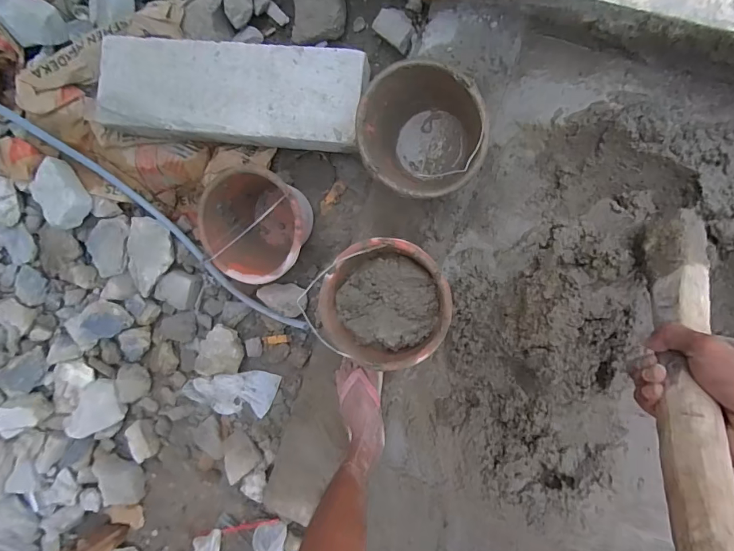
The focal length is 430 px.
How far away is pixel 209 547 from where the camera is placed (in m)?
1.11

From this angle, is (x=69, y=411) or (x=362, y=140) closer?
(x=362, y=140)

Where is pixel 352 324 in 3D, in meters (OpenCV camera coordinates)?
(-0.028, 0.093, 0.819)

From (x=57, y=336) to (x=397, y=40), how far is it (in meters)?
1.08

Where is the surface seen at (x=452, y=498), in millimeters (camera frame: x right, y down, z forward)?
(187, 479, 932)

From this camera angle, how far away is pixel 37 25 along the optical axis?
100.1 centimetres

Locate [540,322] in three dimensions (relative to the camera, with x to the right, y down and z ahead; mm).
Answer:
(212, 57, 515)

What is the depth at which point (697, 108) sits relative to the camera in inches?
32.29

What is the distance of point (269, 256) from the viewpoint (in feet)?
3.34

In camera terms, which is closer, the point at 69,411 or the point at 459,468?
the point at 459,468

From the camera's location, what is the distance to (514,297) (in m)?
0.55

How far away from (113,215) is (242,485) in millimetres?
727

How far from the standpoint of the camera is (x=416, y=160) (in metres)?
0.88

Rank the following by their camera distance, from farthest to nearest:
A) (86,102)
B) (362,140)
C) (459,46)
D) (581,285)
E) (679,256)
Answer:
(86,102) > (459,46) > (362,140) > (581,285) > (679,256)

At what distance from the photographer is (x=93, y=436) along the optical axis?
110.2 cm

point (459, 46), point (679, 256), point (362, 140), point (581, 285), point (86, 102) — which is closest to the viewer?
point (679, 256)

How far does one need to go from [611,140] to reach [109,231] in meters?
1.15

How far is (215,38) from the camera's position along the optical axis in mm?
964

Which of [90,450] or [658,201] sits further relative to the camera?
[90,450]

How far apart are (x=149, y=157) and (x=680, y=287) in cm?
106.4

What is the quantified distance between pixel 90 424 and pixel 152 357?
0.22 metres

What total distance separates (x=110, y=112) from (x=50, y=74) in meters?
0.25

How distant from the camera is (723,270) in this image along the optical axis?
0.82m
